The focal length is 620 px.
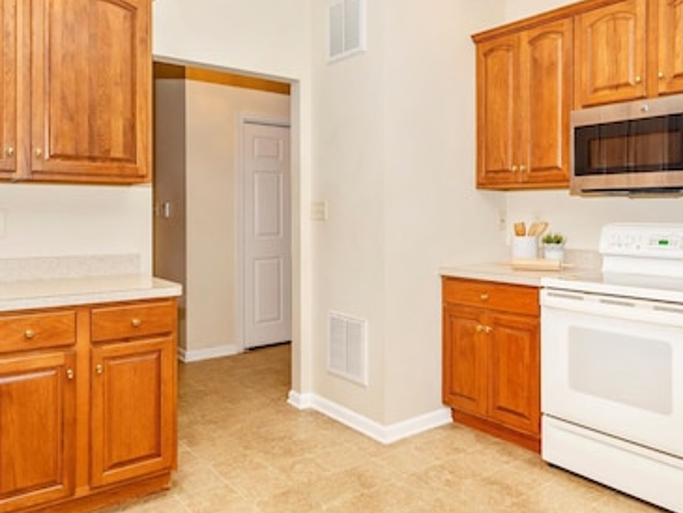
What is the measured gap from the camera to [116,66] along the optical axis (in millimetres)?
2748

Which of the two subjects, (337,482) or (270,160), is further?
(270,160)

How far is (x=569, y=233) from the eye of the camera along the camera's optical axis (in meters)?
3.66

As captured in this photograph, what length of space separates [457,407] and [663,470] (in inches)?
48.7

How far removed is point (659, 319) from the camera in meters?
2.52

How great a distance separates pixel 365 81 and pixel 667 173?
5.35ft

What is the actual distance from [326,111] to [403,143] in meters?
0.62

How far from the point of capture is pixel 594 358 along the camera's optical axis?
110 inches

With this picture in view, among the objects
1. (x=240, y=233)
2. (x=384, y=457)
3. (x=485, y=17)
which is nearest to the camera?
(x=384, y=457)

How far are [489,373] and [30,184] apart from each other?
8.24ft

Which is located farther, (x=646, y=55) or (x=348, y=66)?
(x=348, y=66)

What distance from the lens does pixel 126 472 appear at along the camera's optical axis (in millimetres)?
2650

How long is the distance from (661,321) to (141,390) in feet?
7.20

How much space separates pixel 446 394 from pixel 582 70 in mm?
1972

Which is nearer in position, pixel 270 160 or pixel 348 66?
pixel 348 66

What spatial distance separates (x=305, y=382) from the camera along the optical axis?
157 inches

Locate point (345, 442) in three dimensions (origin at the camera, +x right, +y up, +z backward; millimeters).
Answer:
(24, -1011, -3404)

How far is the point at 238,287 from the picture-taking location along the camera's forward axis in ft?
17.7

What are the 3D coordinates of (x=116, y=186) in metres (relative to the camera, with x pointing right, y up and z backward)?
(-1.13, 0.36, -3.12)

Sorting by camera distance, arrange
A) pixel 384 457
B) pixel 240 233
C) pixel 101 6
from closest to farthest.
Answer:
pixel 101 6 < pixel 384 457 < pixel 240 233

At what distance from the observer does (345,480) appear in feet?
9.68

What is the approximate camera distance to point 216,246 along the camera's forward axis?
17.2 feet

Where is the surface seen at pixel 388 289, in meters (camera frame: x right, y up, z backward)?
(0.26, -0.18, -3.41)
